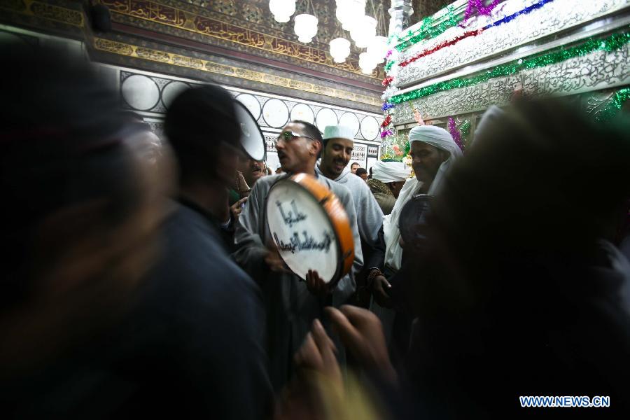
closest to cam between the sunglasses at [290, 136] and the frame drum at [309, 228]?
frame drum
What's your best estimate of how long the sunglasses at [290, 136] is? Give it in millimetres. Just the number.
161
